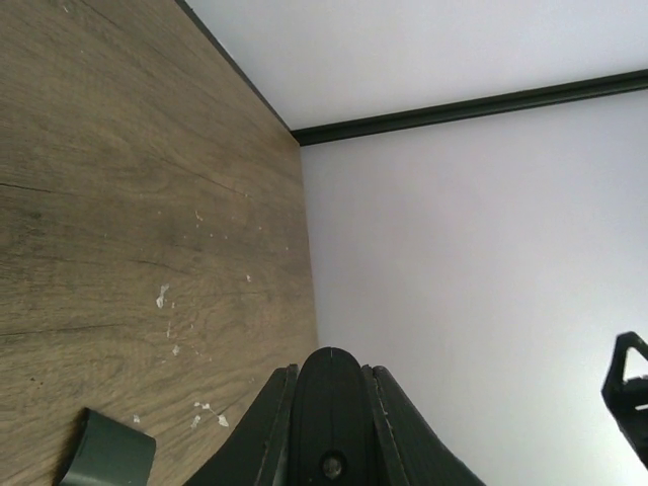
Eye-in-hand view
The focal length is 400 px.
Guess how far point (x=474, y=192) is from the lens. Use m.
roughly 0.792m
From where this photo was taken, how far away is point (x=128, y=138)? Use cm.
roughly 29.1cm
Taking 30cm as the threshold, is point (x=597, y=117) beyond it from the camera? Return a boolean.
true
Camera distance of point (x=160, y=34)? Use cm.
roughly 35.0cm
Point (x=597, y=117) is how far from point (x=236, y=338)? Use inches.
roughly 31.1in
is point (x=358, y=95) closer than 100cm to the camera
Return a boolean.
true
